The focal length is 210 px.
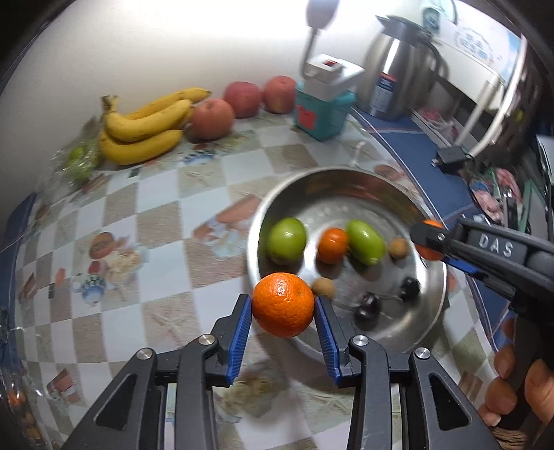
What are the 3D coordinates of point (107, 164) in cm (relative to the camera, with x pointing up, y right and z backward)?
(15.4, -33.4, -28.9)

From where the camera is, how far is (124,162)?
0.882 feet

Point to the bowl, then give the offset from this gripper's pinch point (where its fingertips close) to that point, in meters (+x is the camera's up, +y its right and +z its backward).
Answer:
(436, 305), offset (-0.034, 0.176, -0.054)

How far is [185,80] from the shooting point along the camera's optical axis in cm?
30.0

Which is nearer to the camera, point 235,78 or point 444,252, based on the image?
point 444,252

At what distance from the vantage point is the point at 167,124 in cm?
26.5

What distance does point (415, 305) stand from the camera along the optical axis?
20.8cm

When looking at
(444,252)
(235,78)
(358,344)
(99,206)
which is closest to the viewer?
(358,344)

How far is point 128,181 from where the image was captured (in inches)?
10.38

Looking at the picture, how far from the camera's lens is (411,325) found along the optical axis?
0.191 metres

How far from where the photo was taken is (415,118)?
1.492 feet

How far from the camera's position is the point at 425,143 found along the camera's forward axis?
0.375 metres

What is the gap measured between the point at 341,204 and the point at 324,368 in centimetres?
19.5

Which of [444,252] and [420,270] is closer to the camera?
[444,252]

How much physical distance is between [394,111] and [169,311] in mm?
573

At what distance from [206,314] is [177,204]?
0.482ft

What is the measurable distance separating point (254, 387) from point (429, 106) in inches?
33.53

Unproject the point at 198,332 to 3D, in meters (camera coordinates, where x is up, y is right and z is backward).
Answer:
(-0.088, -0.082, -0.187)
